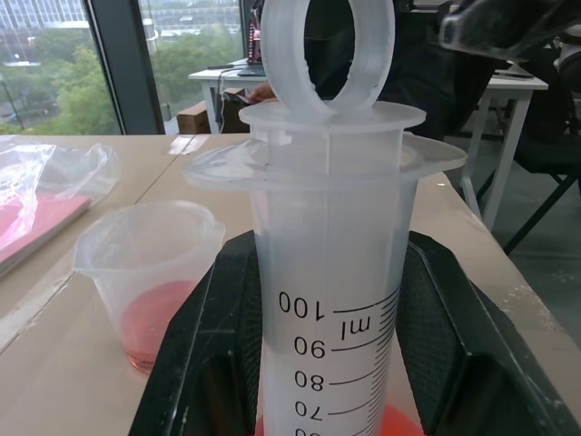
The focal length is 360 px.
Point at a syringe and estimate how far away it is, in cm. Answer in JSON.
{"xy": [329, 272], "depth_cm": 7.4}
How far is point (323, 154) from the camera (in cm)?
6.8
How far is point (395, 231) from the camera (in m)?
0.07
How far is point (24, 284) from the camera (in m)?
0.29
